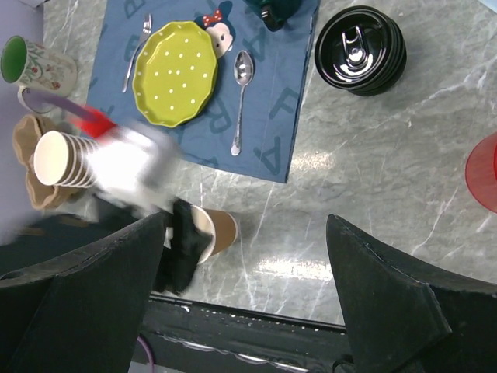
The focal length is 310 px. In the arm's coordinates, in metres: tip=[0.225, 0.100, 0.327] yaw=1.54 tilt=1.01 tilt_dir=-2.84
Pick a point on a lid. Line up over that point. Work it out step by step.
Lid: at (354, 42)
Going straight down, the gripper lands at: (356, 209)
Offset right in the image ≈ 0.016 m
Offset up in the image ≈ 0.199 m
Image right, in the arm's axes = (cos(yaw), sin(yaw)) = (cos(1.54), sin(1.54)) = (0.031, 1.000)
Image up, in the arm's axes = (-sin(yaw), cos(yaw)) = (-1.000, 0.031)
Move = offset right × image right + offset up × image up = 0.016 × (0.031, 1.000) + 0.199 × (-1.000, 0.031) = (-0.199, 0.022) m
Goal = tip + move = (0.225, 0.100) + (-0.199, 0.022) = (0.026, 0.122) m
Length of the move = √((-0.199)² + 0.022²) = 0.200 m
Lined up before the move (within 0.02 m)? 0.200 ≥ 0.02, so no
